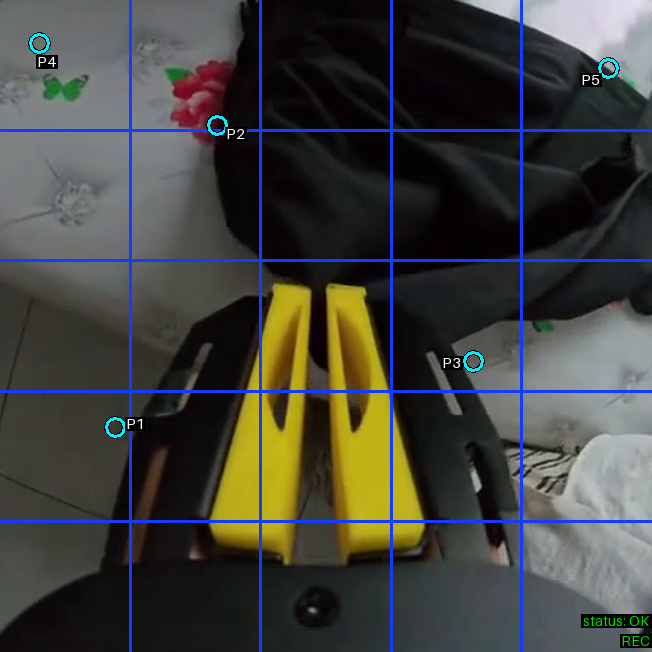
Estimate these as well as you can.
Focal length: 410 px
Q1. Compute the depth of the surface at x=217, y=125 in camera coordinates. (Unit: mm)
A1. 340

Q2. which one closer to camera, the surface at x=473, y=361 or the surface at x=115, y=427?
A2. surface at x=473, y=361

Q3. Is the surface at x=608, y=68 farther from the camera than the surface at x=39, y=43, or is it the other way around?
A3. surface at x=608, y=68

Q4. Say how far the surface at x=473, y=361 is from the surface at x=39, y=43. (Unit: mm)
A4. 552

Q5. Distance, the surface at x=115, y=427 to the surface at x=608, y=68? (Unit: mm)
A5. 1559

